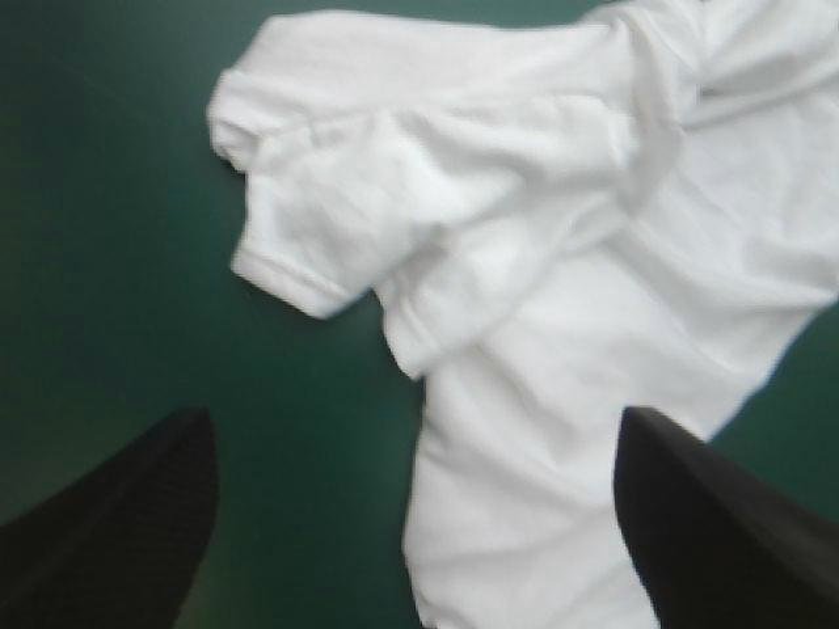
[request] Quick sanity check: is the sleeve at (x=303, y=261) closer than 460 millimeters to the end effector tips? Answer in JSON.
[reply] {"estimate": true}
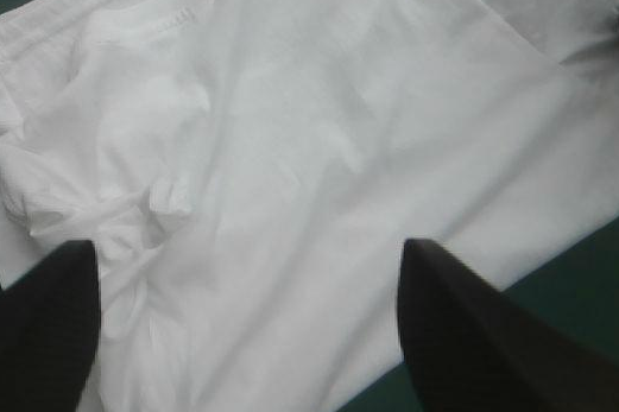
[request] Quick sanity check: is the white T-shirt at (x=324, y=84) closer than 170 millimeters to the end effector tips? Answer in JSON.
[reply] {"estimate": false}
